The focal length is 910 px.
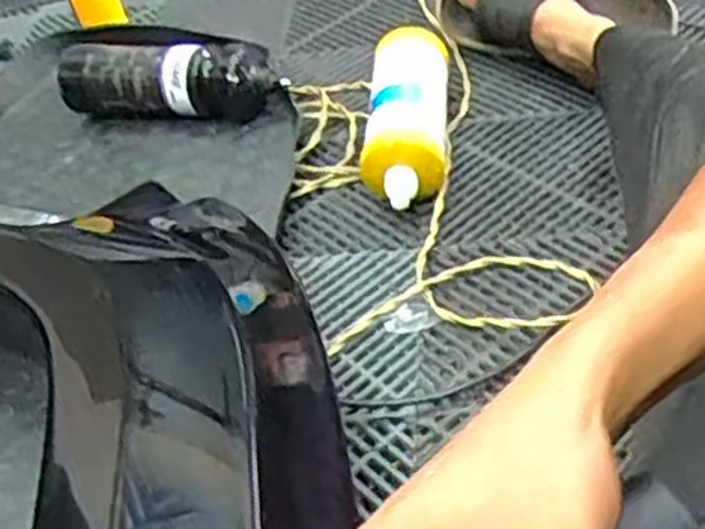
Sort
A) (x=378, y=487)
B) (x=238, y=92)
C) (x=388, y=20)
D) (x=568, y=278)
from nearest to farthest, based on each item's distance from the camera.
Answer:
1. (x=378, y=487)
2. (x=568, y=278)
3. (x=238, y=92)
4. (x=388, y=20)

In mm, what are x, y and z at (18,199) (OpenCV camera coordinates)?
(-369, -74, 1053)

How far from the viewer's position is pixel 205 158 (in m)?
1.017

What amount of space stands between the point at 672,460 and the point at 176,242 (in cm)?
41.7

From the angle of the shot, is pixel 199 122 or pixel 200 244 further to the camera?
pixel 199 122

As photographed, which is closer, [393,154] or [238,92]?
[393,154]

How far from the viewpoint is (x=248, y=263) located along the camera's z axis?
74.9cm

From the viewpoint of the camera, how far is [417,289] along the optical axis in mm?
807

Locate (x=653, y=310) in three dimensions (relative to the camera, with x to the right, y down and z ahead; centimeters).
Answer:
(11.4, 1.8, 33.5)

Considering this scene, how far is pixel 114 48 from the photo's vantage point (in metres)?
1.051

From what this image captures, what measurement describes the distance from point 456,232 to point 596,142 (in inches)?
7.62

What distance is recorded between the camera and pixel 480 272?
2.677ft

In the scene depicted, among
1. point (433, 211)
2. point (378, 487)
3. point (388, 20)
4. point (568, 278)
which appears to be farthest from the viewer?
point (388, 20)

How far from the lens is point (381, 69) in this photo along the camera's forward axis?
36.45 inches

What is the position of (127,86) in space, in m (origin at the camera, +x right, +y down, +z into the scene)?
(-0.249, -0.199, 1.037)

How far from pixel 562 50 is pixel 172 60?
1.377 ft

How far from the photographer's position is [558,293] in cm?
78.0

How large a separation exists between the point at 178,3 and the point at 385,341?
0.735m

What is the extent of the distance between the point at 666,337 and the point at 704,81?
0.315m

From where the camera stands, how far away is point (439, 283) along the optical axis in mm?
808

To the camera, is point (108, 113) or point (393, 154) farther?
point (108, 113)

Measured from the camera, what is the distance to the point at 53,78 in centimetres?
109.8

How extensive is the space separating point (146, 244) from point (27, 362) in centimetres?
18.0
